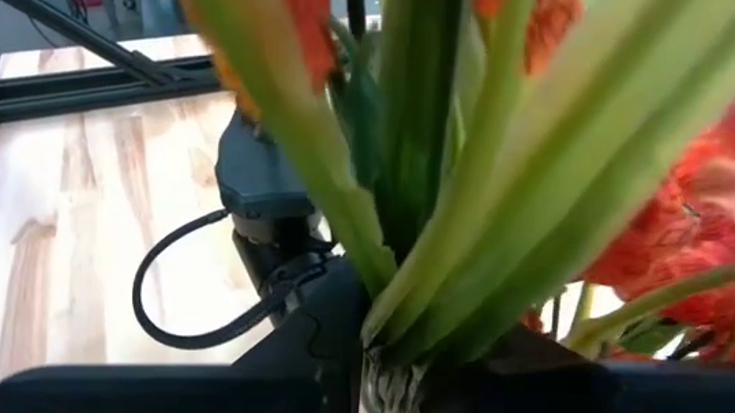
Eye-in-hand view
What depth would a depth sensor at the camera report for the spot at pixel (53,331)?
0.343 metres
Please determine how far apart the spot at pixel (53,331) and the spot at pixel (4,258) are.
0.100 metres
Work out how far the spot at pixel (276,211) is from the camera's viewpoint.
0.218 metres
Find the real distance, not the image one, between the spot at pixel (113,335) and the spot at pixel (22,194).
0.207 metres
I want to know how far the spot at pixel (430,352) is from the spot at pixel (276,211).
0.154 metres
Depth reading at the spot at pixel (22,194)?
0.432 metres
